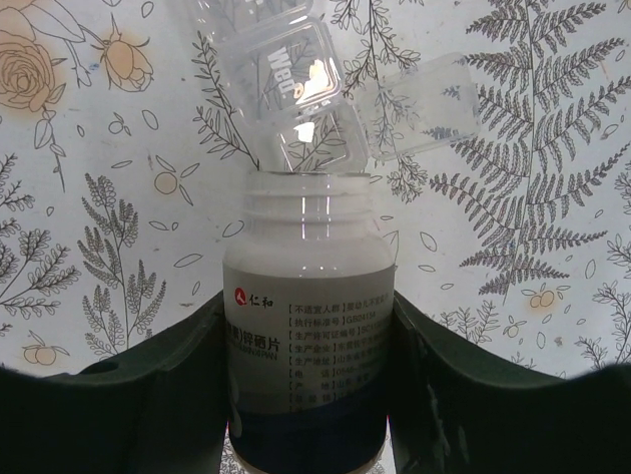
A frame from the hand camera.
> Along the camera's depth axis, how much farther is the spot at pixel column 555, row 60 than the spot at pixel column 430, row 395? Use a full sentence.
Behind the spot at pixel column 430, row 395, at a greater camera distance, sits the spot at pixel column 555, row 60, by 3.5 in.
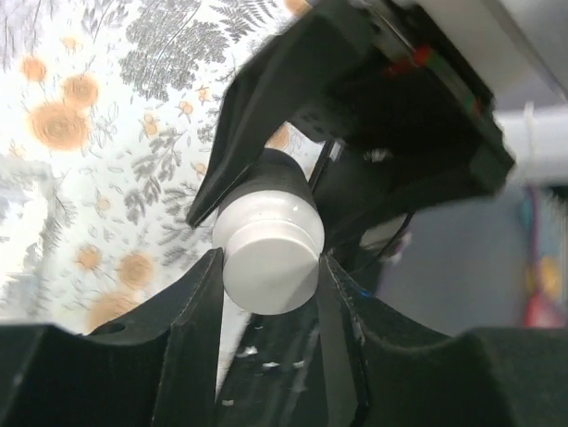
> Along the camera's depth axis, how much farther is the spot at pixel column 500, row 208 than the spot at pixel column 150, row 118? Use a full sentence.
Behind the spot at pixel column 150, row 118, at a greater camera distance, sits the spot at pixel column 500, row 208, by 11.6 in.
